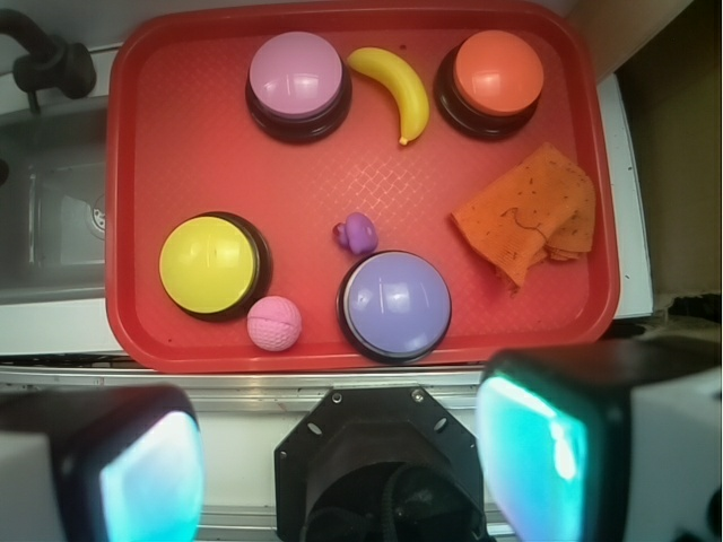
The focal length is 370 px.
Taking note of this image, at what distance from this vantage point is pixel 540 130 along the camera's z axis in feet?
1.035

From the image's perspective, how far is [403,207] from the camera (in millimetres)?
311

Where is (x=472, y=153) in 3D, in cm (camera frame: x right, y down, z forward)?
(11.1, -10.6, 31.5)

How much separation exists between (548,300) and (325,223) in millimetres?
196

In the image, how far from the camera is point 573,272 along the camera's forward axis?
1.007 ft

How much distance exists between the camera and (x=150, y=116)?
1.039ft

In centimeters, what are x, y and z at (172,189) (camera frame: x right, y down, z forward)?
(-14.5, -7.4, 31.2)

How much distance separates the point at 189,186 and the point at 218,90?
90mm

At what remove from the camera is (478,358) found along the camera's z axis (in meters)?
0.289

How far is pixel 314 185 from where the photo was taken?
31.3 cm

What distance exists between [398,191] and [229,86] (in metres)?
0.174

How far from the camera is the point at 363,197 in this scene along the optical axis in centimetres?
31.2

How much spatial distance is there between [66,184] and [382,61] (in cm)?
29.9

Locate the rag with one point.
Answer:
[530, 216]

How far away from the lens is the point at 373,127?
0.317m
